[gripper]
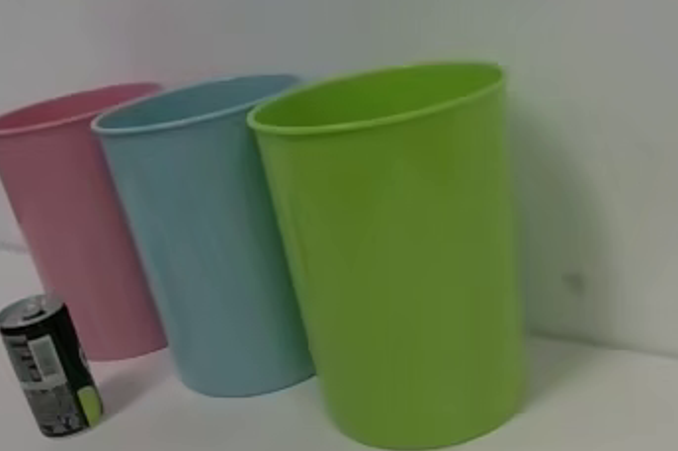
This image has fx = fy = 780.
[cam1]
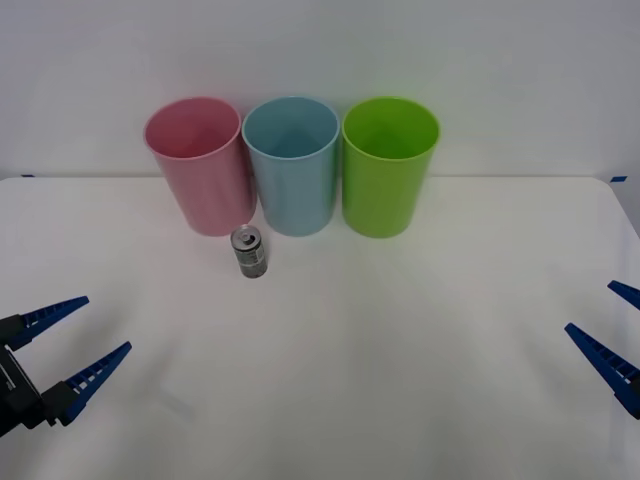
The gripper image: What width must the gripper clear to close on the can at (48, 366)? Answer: 0.050 m
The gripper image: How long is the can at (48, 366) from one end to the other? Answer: 0.113 m
